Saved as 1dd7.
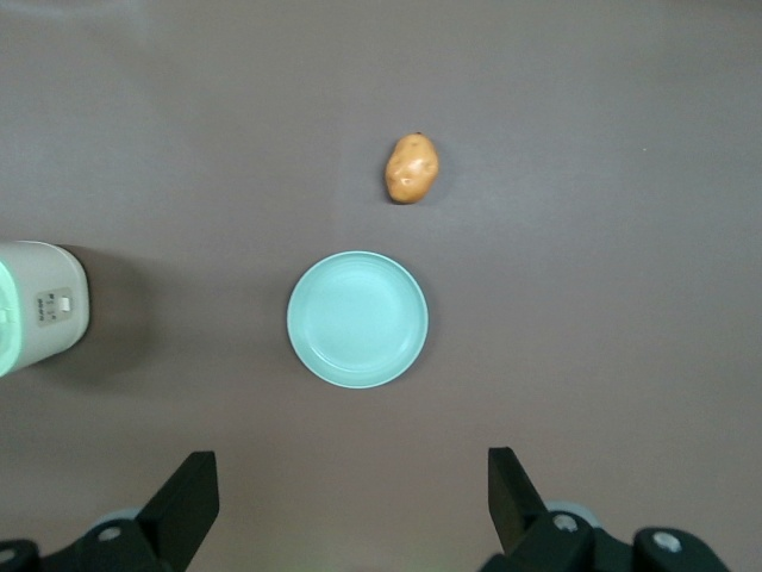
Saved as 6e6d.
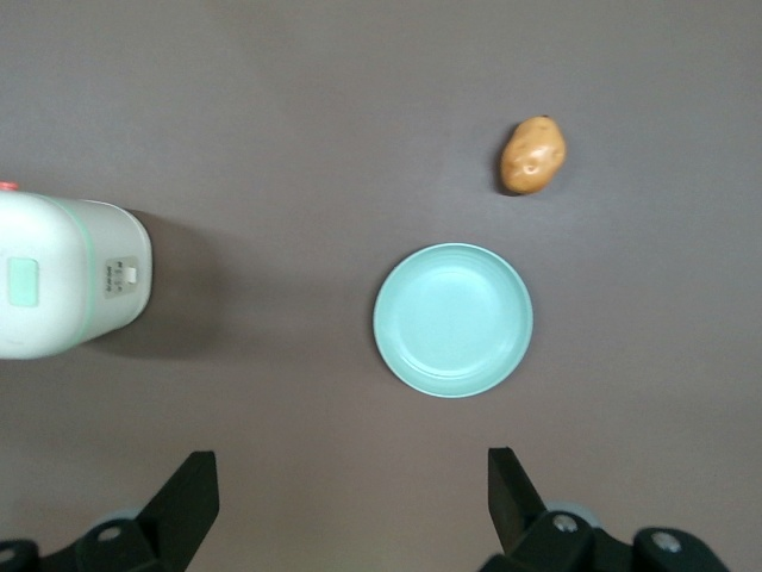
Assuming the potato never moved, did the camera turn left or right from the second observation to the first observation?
right
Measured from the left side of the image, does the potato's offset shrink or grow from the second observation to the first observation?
shrink
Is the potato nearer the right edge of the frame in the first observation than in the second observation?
no
